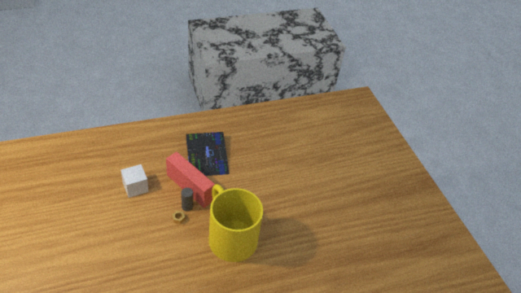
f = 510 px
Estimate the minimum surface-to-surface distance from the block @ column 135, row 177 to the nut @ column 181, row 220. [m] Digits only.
0.071
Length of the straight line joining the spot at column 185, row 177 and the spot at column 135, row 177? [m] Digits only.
0.085
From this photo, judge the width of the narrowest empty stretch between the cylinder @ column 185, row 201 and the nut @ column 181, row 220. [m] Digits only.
0.009
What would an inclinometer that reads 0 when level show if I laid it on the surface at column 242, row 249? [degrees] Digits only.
90
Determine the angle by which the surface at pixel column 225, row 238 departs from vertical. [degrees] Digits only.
0
